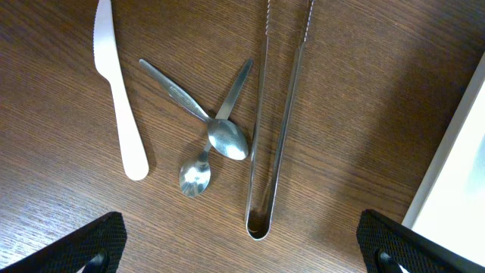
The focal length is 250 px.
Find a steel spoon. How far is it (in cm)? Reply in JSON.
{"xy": [226, 136], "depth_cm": 22.0}
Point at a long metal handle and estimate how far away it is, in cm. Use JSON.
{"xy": [177, 93], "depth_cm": 22.9}
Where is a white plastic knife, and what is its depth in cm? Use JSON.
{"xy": [107, 61], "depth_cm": 22.6}
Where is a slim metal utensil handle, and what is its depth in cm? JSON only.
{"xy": [258, 234], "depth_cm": 22.9}
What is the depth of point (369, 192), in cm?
23.4
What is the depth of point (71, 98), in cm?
22.7
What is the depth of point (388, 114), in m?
0.237
